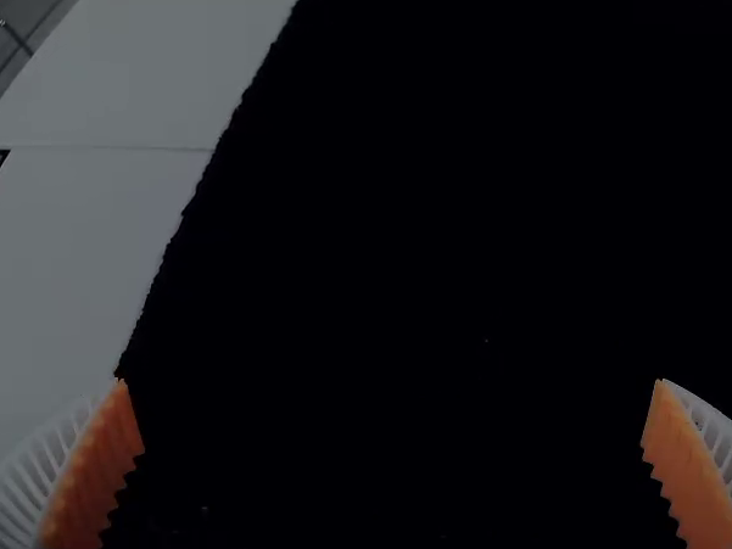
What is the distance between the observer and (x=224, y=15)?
1.280 feet

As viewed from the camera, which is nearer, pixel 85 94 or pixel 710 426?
pixel 710 426

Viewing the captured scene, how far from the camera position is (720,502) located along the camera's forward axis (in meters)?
0.084

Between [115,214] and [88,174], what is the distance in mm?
39

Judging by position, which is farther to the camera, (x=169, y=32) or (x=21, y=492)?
(x=169, y=32)

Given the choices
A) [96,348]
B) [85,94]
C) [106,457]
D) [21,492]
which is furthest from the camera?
[85,94]

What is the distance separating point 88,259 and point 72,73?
16.7 centimetres

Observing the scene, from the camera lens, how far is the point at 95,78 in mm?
371

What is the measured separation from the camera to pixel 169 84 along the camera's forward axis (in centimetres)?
35.5

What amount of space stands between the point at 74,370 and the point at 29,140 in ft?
0.566

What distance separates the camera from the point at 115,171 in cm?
32.0

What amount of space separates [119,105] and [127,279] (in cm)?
12.8

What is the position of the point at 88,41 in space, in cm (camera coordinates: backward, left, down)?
(-39.9, 19.5, -16.2)

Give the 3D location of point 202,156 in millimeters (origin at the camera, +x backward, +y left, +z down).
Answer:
(-318, 81, -58)

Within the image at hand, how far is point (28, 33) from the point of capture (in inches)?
71.13

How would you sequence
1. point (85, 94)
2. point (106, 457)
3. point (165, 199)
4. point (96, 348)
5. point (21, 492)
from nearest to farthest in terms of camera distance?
point (21, 492) → point (106, 457) → point (96, 348) → point (165, 199) → point (85, 94)

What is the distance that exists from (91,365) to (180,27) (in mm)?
238

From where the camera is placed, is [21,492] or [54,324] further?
[54,324]

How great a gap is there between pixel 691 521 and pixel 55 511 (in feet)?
0.342

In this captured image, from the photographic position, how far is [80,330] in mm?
266

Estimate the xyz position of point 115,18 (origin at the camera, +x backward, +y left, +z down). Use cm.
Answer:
(-41.1, 18.1, -18.2)

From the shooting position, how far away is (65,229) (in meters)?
0.302

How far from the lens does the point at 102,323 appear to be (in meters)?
0.268
